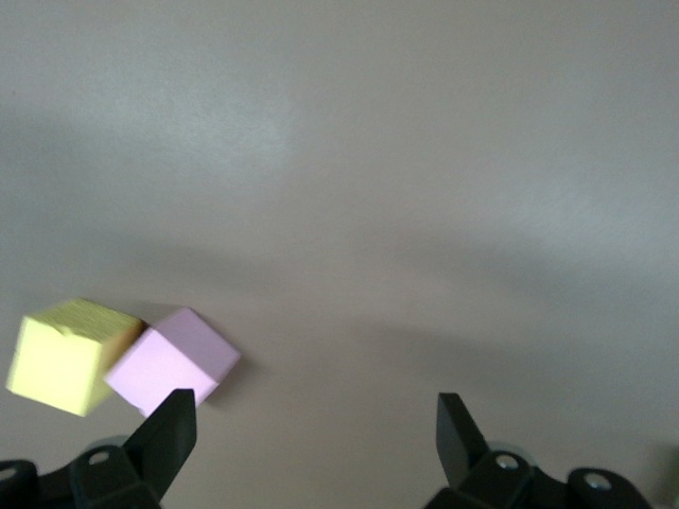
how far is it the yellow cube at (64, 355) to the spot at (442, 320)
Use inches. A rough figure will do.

about 12 inches

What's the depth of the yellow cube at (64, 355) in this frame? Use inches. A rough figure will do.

about 12 inches

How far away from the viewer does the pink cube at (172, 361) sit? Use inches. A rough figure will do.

about 12 inches

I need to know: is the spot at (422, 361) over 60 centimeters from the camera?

no

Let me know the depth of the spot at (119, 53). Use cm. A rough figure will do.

about 32 centimeters

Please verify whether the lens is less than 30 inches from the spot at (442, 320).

yes

